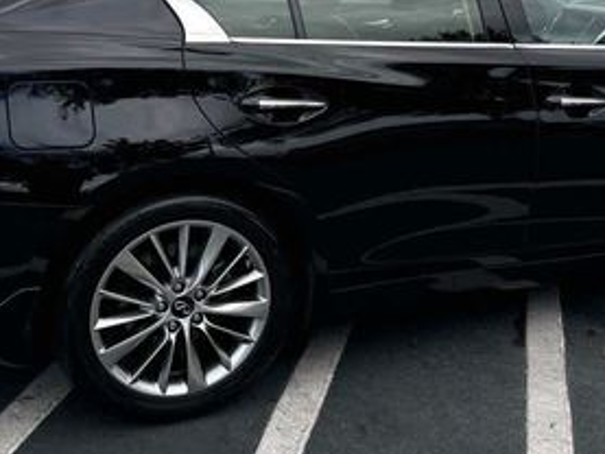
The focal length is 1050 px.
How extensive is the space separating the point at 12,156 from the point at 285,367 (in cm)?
129

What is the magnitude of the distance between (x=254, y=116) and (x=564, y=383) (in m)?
1.43

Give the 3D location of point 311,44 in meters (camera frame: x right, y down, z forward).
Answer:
(0.03, -0.58, 3.29)

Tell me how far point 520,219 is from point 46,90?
1.69 m

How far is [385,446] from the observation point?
3.24 metres

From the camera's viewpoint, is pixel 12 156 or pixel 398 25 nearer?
pixel 12 156

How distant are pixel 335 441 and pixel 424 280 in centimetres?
66

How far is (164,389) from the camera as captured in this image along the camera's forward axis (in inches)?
130

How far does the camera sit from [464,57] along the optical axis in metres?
3.48

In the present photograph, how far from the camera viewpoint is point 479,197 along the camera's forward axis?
358 centimetres

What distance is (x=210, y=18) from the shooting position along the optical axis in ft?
10.4

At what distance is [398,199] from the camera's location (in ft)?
11.3

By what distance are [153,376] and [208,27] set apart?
3.57 feet

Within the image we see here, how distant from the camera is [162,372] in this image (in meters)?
3.31

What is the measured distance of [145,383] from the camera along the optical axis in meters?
3.30

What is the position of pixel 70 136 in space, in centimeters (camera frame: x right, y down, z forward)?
(-65, -26, 297)

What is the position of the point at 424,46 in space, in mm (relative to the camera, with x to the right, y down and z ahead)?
(407, -599, 3445)

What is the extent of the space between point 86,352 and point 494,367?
1.44m

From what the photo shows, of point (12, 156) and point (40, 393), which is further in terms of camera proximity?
point (40, 393)

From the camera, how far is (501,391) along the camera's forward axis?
356 cm
